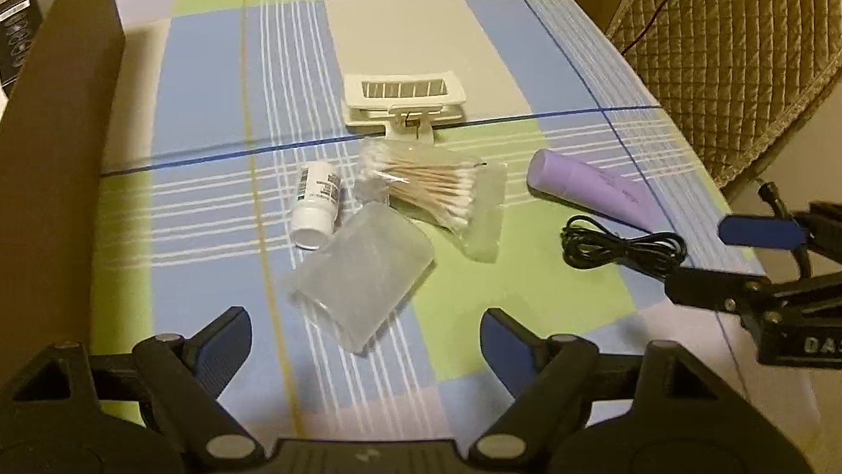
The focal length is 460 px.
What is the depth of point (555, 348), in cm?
10.0
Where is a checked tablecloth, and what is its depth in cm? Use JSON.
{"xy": [396, 15], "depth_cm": 40.8}
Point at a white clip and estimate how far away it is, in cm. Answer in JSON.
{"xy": [405, 99], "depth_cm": 30.9}
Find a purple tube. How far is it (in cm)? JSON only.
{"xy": [592, 187], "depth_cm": 29.0}
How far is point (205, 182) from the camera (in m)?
0.288
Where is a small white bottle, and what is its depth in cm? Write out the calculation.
Location: (316, 204)
Endpoints: (310, 250), (322, 162)
Size in pixels = √((322 - 310)² + (250 - 162)²) = 89 px
Actual size ≈ 5.3 cm
Depth = focal length × actual size / size in pixels = 460 × 5.3 / 89 = 27.4 cm
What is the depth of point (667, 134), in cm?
36.7
